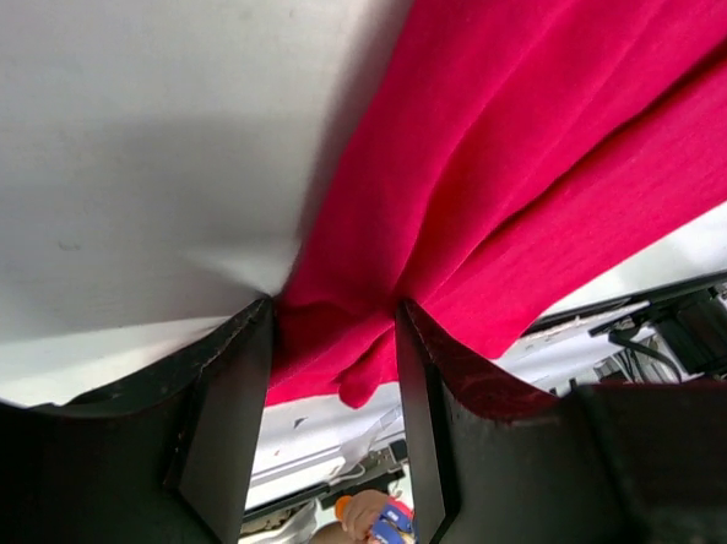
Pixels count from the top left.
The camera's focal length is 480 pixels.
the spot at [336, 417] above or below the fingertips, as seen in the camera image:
below
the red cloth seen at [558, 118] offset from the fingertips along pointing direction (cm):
1
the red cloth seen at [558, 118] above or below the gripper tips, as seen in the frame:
above
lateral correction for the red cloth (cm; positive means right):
5
